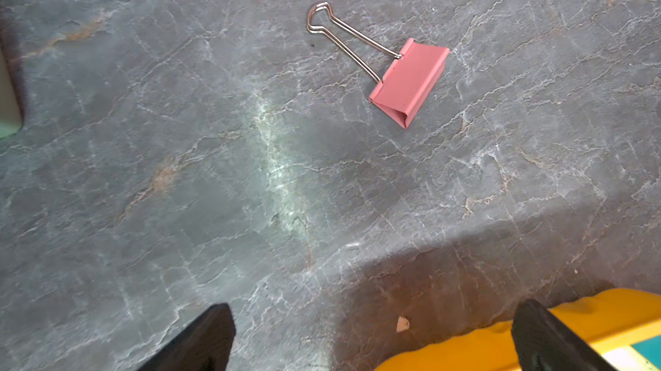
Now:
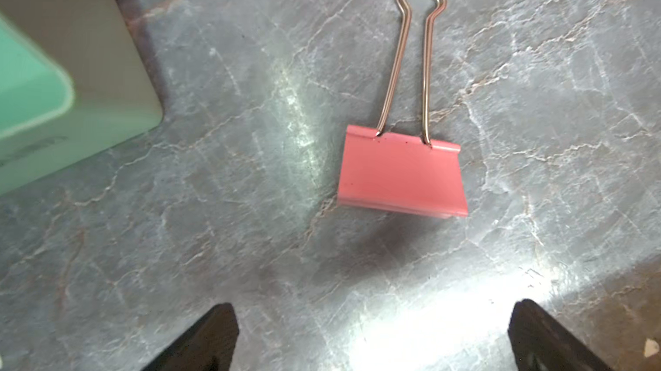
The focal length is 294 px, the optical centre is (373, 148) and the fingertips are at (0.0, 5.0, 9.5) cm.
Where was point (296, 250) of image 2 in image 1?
[111, 229]
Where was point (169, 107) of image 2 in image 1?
[28, 120]
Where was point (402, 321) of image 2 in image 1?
[191, 288]
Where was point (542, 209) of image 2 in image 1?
[314, 207]
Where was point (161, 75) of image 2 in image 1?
[26, 97]
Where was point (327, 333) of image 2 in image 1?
[128, 296]
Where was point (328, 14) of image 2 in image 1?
[158, 61]
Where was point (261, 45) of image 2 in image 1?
[105, 80]
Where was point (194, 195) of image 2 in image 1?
[37, 184]
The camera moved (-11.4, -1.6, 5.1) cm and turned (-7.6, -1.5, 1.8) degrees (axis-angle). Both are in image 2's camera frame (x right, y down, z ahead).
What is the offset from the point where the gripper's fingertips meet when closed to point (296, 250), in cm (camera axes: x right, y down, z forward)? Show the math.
In image 1: (111, 229)
Lens distortion: small
With the camera's turn undone = (111, 229) rotated by (7.6, 1.5, -1.8) degrees = (133, 195)
Parallax in x = 133 − 296 = -163 px
Pixels from centre = 133 − 373 = -240 px
Depth = (focal length × move right − pixels from centre × move ahead) ÷ parallax = (294 × (-11.4) − (-240) × 5.1) ÷ (-163) = (-3351.6 − (-1224)) ÷ (-163) = -2127.6 ÷ (-163) = 13.1 cm
Right of the camera ≈ -3.4 cm
Down from the camera ≈ 4.2 cm
Offset = (right, down, depth) − fingertips = (-3.4, 4.2, 13.1) − (0.0, 5.0, 9.5) = (-3.4, -0.8, 3.6) cm
Between the fingers? no
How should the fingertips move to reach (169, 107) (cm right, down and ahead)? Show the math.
In image 1: (28, 120)
Lens distortion: small
With the camera's turn undone = (28, 120) rotated by (7.6, 1.5, -1.8) degrees = (38, 92)
Parallax in x = 38 − 169 = -131 px
Pixels from centre = 38 − 373 = -335 px
Depth = (focal length × move right − pixels from centre × move ahead) ÷ parallax = (294 × (-11.4) − (-335) × 5.1) ÷ (-131) = (-3351.6 − (-1708.5)) ÷ (-131) = -1643.1 ÷ (-131) = 12.5 cm
Right of the camera = (x − centre x) × depth ÷ focal length = (169 − 373) × 12.5 ÷ 294 = -8.7 cm
Down from the camera = (y − centre y) × depth ÷ focal length = (107 − 148) × 12.5 ÷ 294 = -1.7 cm
Offset = (right, down, depth) − fingertips = (-8.7, -1.7, 12.5) − (0.0, 5.0, 9.5) = (-8.7, -6.7, 3.0) cm
Between the fingers? no
